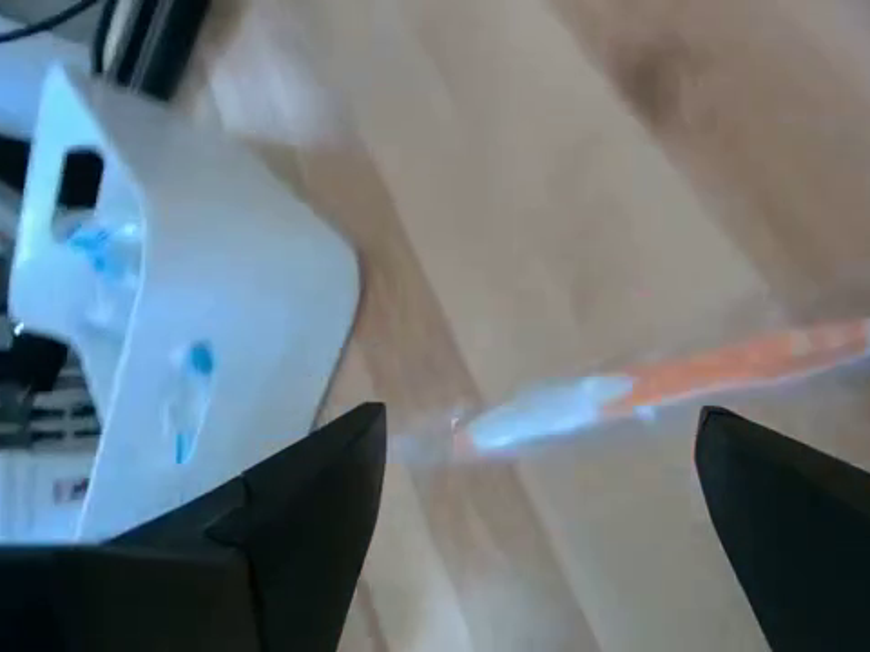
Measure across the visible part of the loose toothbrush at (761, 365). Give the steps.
Actual size ≈ 1.0 cm
Edges: (755, 338), (765, 382)
Apparent size = √((765 - 755)² + (382 - 338)²) = 45 px
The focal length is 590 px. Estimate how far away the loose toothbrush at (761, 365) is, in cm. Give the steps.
Depth = focal length · actual size / apparent size = 590 · 1.0 / 45 = 13.1 cm
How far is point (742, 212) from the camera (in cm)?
13.5
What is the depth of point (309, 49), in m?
0.28
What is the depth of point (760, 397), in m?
0.13
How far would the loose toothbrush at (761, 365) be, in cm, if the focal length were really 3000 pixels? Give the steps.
Depth = focal length · actual size / apparent size = 3000 · 1.0 / 45 = 66.7 cm
